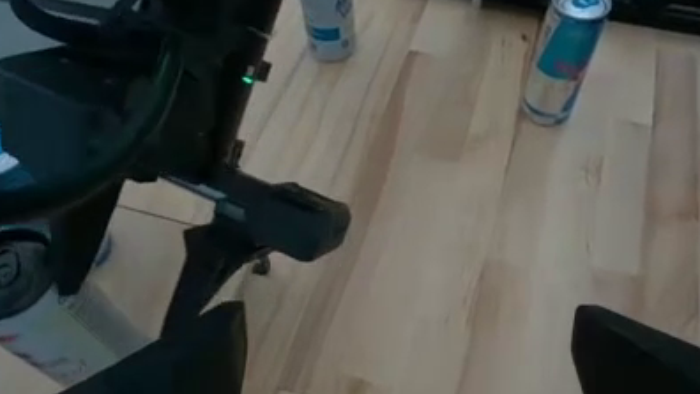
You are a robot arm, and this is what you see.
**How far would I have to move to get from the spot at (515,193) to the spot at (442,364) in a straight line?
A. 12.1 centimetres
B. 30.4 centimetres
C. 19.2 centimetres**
C. 19.2 centimetres

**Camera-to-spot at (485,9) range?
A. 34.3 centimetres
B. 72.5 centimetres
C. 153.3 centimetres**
B. 72.5 centimetres

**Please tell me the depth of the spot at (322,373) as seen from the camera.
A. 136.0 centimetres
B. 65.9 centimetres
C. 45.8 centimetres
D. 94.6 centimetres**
C. 45.8 centimetres

